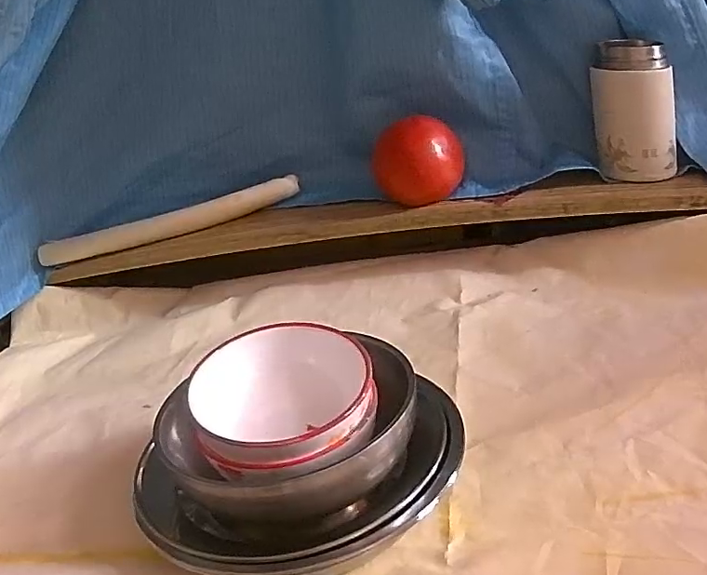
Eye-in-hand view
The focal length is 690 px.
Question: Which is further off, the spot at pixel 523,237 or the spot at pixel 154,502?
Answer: The spot at pixel 523,237.

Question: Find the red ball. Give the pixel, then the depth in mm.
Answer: 416,158, 518 millimeters

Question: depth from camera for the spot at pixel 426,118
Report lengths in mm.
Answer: 529 millimeters.

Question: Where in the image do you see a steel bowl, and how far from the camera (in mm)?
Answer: 298,487, 276 millimeters

